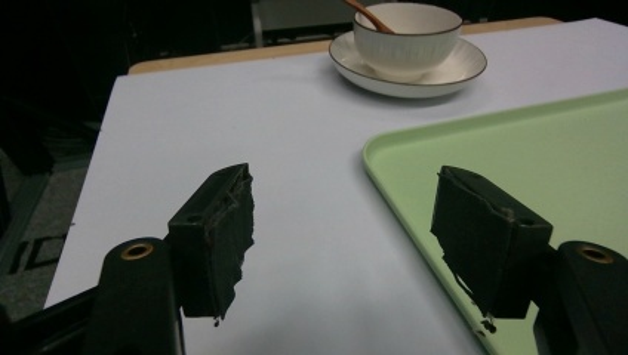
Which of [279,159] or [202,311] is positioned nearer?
[202,311]

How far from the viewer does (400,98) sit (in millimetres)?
360

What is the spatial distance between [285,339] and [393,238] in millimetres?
94

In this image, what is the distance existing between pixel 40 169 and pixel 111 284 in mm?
1602

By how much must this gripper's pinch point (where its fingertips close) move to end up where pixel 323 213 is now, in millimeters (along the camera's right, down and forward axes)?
(-3, 19, 120)

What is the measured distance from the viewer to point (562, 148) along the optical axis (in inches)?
11.29

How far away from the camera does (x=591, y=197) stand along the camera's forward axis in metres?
0.242

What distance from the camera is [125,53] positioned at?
51.56 inches

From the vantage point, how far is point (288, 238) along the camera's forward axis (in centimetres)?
21.6

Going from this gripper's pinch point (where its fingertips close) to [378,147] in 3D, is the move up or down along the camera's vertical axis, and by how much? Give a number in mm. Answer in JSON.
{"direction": "up", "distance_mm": 34}

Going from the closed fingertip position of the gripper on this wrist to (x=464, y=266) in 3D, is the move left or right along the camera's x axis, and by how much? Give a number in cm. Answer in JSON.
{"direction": "right", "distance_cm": 3.2}

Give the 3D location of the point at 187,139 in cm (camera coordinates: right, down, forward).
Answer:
(-11.9, -3.6, 30.1)

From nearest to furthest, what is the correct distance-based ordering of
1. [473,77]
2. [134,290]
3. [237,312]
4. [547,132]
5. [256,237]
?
1. [134,290]
2. [237,312]
3. [256,237]
4. [547,132]
5. [473,77]

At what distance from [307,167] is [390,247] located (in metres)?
0.098

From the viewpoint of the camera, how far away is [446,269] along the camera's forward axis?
0.190m

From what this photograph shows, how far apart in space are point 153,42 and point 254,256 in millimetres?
1970

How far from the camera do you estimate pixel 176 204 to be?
0.239 m

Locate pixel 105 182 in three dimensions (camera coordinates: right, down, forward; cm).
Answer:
(-16.8, 0.4, 25.7)

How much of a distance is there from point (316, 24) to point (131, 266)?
1.868m

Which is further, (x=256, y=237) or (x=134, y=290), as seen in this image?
(x=256, y=237)

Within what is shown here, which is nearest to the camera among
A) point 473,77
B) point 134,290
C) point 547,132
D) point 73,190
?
point 134,290

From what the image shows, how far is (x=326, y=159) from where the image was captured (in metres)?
0.280

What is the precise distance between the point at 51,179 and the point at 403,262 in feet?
5.012

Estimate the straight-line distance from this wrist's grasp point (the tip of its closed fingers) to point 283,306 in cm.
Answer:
9.8

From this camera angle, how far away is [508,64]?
432mm

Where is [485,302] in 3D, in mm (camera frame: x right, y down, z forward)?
(42, 31, 79)

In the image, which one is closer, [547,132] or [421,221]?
[421,221]
